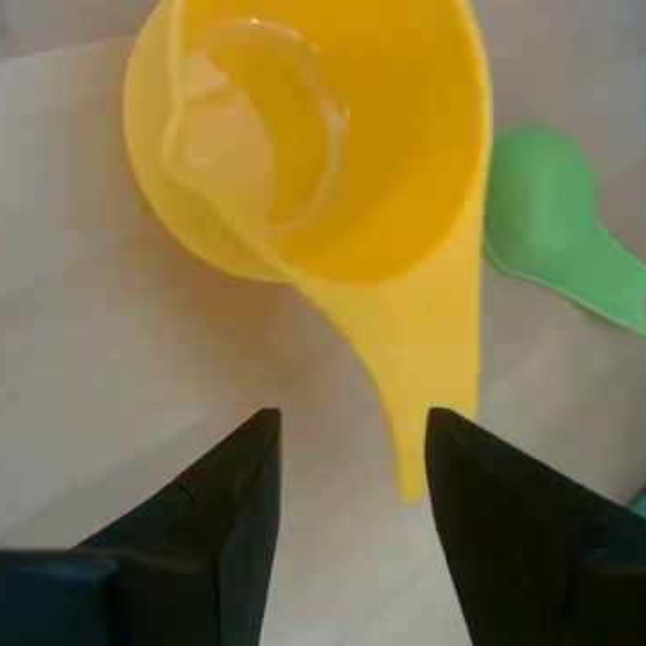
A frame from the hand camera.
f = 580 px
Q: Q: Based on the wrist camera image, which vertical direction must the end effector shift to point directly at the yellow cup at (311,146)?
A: In image space, the end effector points at the yellow cup at (311,146) after moving up.
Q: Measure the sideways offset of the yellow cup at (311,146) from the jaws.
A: Centering the tool tip on the yellow cup at (311,146) calls for a sideways translation of 0.3 inches left.
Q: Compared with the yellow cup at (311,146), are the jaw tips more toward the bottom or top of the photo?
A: The jaw tips are closer to the bottom edge than the yellow cup at (311,146).
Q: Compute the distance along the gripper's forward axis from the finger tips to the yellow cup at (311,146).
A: Counting only the direction the gripper points, the yellow cup at (311,146) is ahead of the jaw tips by 2.8 inches.
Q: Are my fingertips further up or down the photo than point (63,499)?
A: The fingertips are further up in the photo.
